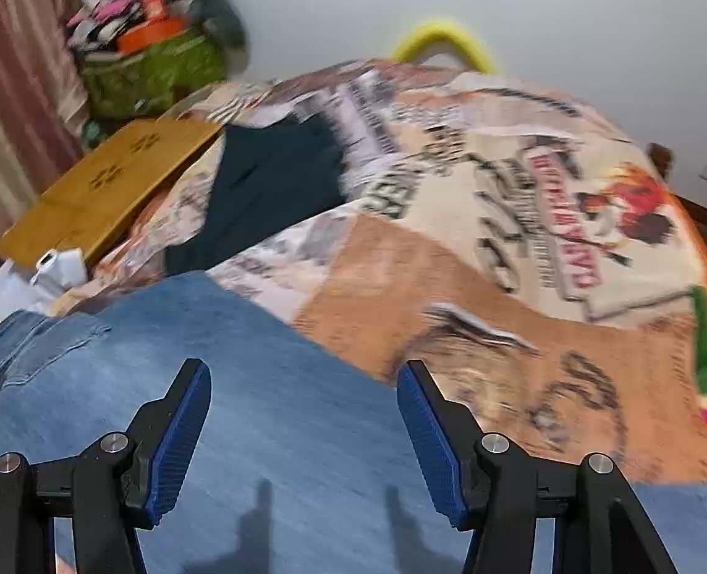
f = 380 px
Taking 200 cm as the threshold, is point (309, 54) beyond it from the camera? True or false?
false
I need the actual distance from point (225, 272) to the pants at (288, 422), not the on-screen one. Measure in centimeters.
17.1 cm
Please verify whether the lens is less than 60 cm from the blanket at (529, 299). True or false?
true
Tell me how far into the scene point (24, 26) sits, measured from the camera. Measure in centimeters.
88.1 cm
